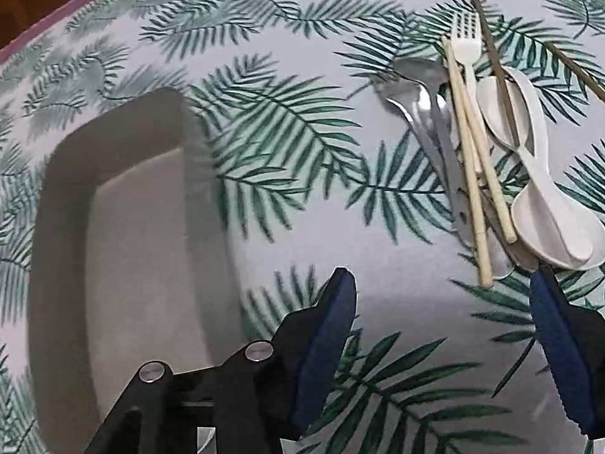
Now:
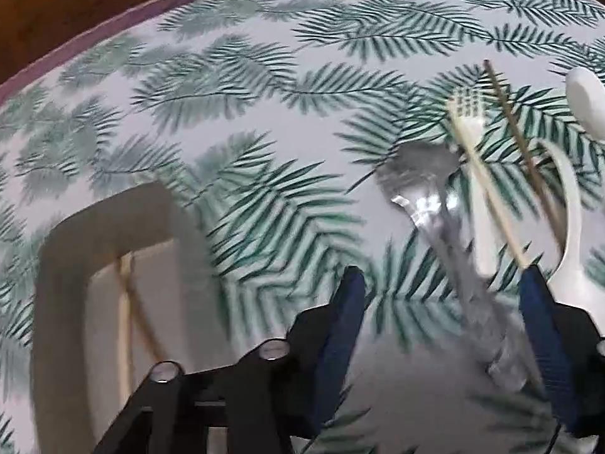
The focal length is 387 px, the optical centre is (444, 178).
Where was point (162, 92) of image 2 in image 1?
[170, 27]
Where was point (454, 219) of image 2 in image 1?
[444, 120]
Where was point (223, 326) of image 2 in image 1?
[222, 218]
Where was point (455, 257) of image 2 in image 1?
[444, 154]
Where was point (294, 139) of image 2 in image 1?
[297, 58]
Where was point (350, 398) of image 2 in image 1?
hidden
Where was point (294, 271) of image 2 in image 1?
[291, 168]
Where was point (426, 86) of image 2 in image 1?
[423, 14]
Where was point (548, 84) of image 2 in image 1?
[541, 17]
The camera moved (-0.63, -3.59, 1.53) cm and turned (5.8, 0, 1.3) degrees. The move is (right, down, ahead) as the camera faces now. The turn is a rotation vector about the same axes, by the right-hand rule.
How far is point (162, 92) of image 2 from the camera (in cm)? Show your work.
In image 1: (170, 27)
Lens distortion: too large to triangulate
Estimated depth ≈ 32.9 cm
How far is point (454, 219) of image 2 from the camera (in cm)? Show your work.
In image 1: (444, 120)
Lens distortion: small
Without the rotation = (444, 120) rotated by (-5.8, 0, -1.3) degrees = (443, 160)
Shift in y = 160 - 219 = -59 px
Pixels from centre = 160 - 178 = -18 px
Depth = (focal length * move down - pixels from centre * move ahead) / shift = (387 * (-3.59) - (-18) * 1.53) / (-59) = (-1389.33 - (-27.54)) / (-59) = -1361.79 / (-59) = 23.1 cm
